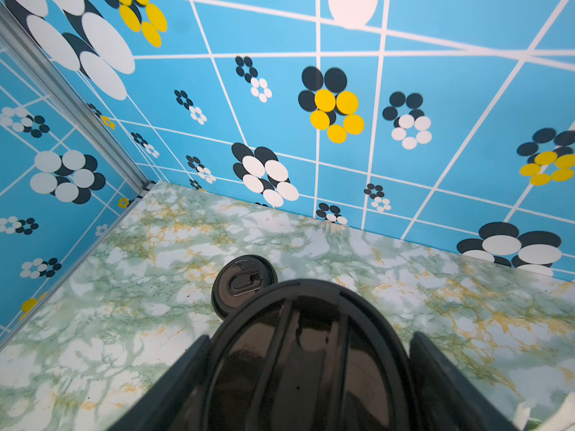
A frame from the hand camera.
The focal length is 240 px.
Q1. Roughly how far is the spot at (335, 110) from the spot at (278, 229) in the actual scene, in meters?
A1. I get 0.299 m.

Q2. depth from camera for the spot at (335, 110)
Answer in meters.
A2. Looks like 0.357 m.

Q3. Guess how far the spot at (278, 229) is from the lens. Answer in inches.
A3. Approximately 22.8 in.

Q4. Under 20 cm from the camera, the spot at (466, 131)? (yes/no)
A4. No

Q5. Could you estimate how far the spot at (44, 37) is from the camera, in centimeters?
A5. 48.1 cm from the camera.

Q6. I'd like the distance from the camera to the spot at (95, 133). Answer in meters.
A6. The camera is 0.629 m from the spot at (95, 133).

